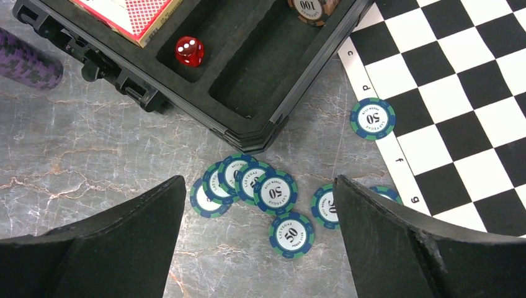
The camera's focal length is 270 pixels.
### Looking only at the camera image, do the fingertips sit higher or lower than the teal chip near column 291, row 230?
higher

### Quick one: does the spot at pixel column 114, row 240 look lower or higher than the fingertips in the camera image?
lower

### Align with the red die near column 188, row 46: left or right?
left

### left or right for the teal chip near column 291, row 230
right

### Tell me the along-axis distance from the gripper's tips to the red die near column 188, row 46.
12 cm

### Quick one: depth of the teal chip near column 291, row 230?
24 cm

